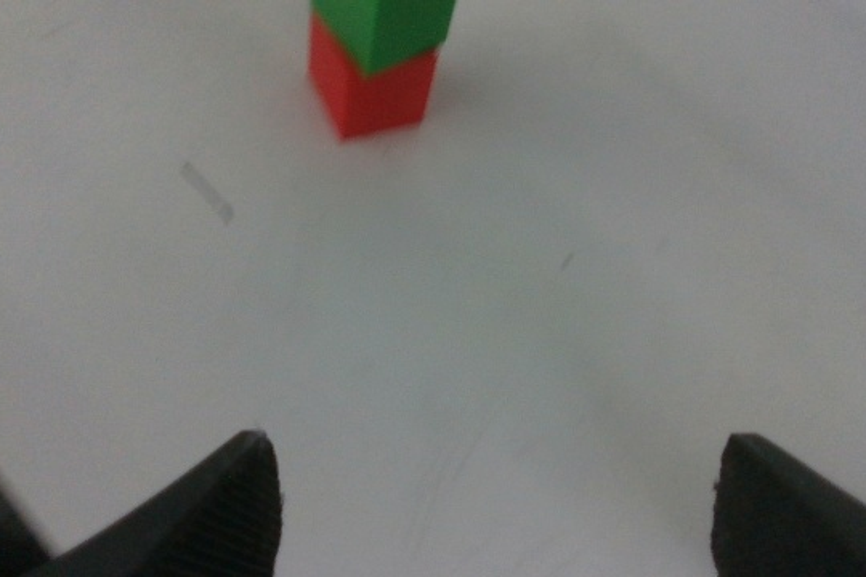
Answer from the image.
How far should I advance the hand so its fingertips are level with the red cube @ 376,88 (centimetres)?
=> 28.5
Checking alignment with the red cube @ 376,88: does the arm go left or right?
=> left
